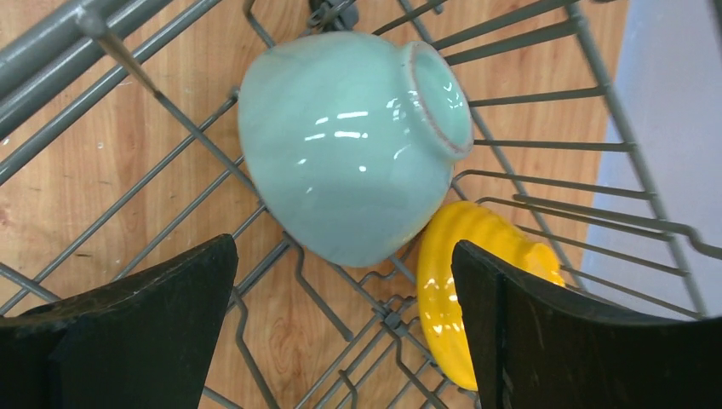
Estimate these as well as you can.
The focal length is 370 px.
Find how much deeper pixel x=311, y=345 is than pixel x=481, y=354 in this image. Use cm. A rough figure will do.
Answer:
17
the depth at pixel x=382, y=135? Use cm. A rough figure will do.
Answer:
14
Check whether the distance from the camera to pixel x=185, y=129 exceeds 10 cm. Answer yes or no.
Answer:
yes
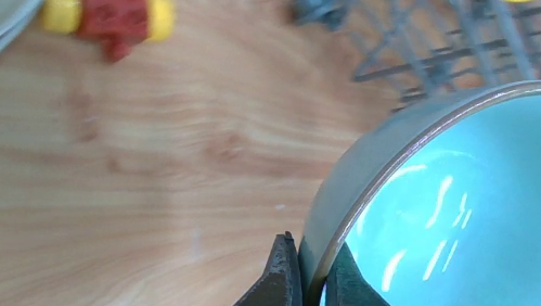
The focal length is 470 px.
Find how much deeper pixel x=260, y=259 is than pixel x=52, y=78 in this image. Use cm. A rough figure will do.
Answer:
6
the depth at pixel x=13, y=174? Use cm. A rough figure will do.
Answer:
23
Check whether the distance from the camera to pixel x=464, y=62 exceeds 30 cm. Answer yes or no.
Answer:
yes
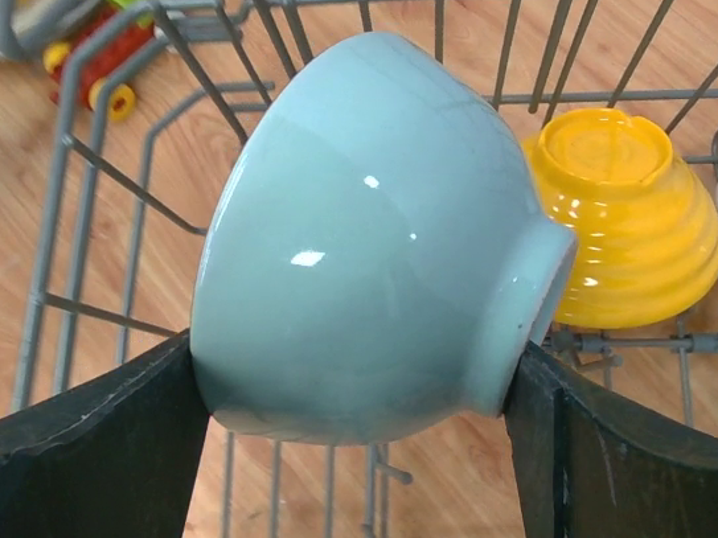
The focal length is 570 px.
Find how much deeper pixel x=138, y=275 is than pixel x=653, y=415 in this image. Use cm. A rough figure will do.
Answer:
28
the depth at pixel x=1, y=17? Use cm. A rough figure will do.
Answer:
35
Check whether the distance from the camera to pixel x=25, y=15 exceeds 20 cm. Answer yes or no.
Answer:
yes
